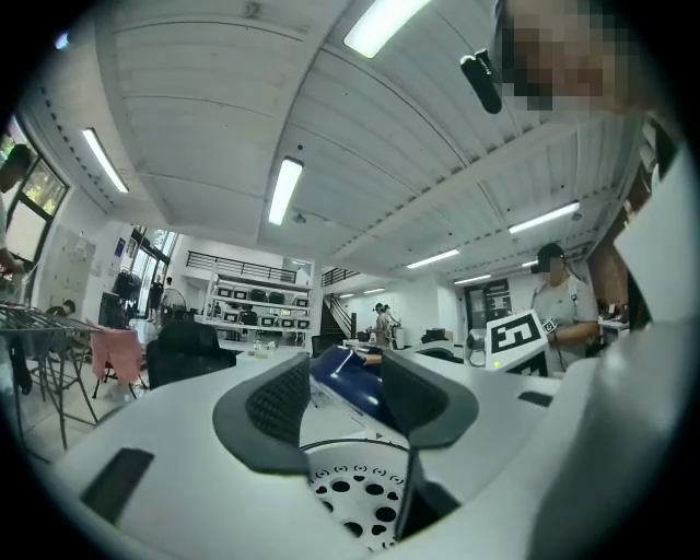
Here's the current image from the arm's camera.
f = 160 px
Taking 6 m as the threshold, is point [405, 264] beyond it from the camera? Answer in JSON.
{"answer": false}

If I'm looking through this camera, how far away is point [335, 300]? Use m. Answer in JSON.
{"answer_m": 5.95}

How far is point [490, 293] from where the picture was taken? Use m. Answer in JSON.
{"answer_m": 4.41}

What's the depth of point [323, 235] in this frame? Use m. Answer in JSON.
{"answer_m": 3.23}

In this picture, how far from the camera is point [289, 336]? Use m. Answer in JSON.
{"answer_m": 6.27}

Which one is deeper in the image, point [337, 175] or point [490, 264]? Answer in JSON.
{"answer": "point [490, 264]"}

